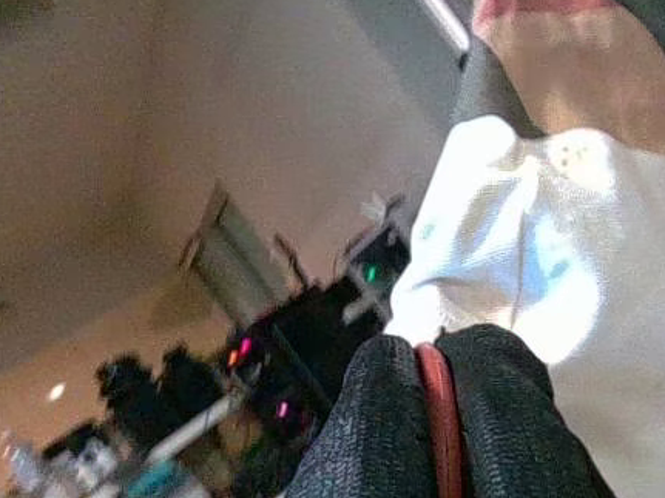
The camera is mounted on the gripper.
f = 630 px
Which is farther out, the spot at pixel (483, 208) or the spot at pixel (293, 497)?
spot at pixel (483, 208)
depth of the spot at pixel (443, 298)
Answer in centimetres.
13.1
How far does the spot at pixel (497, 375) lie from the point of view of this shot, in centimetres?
7.5
